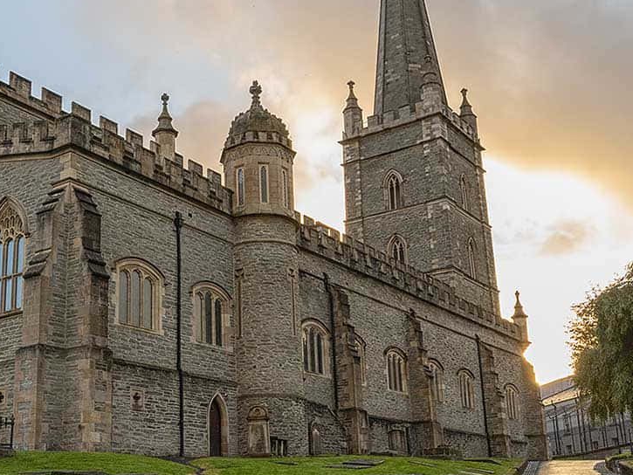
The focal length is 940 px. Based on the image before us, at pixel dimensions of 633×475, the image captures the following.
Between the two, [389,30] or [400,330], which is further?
[389,30]

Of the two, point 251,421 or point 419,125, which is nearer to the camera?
point 251,421

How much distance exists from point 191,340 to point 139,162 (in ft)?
20.8

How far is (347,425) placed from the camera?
129 feet

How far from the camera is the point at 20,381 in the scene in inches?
1037

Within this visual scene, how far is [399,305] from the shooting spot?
4831 cm

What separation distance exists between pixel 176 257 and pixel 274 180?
5.95 metres

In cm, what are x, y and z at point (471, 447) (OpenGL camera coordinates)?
(820, -1124, -5338)

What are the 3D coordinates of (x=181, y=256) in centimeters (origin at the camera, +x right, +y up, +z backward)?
(-470, -66, -3256)

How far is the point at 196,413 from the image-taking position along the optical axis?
104ft

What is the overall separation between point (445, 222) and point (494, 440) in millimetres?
14572

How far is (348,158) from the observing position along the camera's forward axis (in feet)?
226

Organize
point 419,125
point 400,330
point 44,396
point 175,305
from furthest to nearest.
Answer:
1. point 419,125
2. point 400,330
3. point 175,305
4. point 44,396

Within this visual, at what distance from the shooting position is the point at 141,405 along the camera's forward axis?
1145 inches

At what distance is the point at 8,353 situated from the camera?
27721 millimetres

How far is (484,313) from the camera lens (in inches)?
2351

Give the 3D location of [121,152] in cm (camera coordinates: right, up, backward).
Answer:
(-649, 283, -3091)

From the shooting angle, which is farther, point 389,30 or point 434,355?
point 389,30

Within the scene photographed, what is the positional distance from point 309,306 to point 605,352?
442 inches

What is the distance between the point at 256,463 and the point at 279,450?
5.68m

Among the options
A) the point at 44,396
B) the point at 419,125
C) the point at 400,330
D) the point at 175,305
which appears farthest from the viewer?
the point at 419,125

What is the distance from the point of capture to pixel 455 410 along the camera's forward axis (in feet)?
171

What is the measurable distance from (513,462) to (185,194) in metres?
20.3
